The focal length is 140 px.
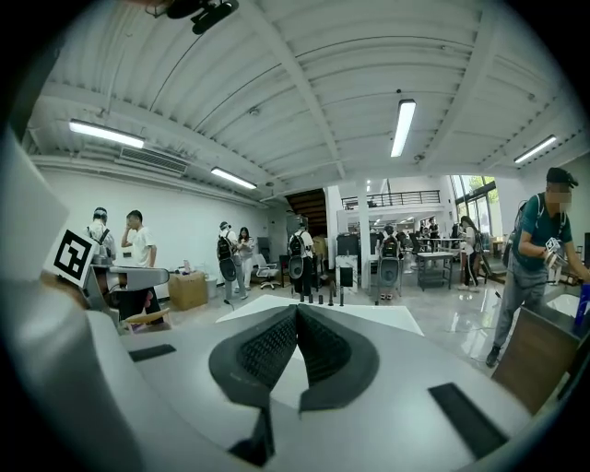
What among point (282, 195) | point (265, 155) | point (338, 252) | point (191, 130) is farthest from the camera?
point (282, 195)

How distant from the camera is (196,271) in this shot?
102.18 inches

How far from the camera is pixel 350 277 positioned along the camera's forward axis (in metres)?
2.809

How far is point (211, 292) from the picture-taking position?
275.8 centimetres

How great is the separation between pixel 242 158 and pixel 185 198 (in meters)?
1.866

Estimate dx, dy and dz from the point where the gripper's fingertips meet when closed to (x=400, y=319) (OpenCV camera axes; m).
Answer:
(0.789, 0.589, 0.713)

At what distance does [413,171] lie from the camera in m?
2.707

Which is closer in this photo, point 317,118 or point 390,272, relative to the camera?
point 317,118

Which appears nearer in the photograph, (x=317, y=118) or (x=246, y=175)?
(x=317, y=118)

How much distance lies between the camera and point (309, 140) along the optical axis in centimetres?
225.1

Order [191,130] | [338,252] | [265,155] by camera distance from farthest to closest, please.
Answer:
[338,252]
[265,155]
[191,130]

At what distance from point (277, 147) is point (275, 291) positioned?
3237 mm

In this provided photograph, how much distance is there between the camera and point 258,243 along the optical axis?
4.966 m

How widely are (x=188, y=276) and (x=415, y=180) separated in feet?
21.169

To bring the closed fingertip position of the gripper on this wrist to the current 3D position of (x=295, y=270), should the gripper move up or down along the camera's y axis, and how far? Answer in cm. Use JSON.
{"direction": "down", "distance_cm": 70.6}

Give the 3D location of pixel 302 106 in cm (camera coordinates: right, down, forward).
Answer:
(6.9, -176.0, 150.0)

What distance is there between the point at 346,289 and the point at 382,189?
11.410 feet

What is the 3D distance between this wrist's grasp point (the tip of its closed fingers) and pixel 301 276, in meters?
2.949

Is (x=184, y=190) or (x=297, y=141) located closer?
(x=297, y=141)

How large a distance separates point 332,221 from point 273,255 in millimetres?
2666

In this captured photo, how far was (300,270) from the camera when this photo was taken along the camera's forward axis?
9.417 ft

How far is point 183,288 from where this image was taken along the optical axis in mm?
2050

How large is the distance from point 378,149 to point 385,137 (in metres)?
0.392

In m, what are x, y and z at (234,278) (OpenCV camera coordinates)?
(-1.324, 0.918, 2.703)

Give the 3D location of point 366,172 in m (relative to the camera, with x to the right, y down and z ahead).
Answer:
(1.767, -1.606, 3.199)

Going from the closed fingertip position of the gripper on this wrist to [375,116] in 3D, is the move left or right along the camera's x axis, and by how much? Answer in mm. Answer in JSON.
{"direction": "right", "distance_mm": 1209}

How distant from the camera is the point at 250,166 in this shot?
2783 millimetres
